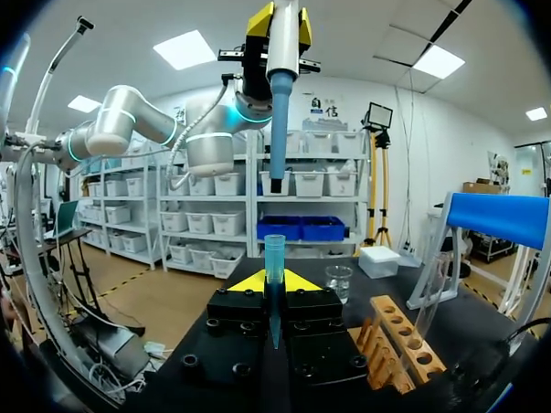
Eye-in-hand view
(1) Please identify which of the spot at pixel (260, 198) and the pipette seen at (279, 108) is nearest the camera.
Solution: The pipette seen at (279, 108).
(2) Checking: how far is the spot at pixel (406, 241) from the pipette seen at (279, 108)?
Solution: Around 2.80 m.
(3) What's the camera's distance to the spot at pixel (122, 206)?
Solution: Around 2.36 m.
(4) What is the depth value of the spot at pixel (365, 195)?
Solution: Around 2.14 m.
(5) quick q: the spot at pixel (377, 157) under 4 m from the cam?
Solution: Yes.
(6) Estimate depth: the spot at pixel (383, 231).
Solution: Around 1.84 m.
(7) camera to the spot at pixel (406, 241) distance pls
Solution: Around 2.19 m.
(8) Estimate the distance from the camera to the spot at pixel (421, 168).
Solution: Around 2.14 m.
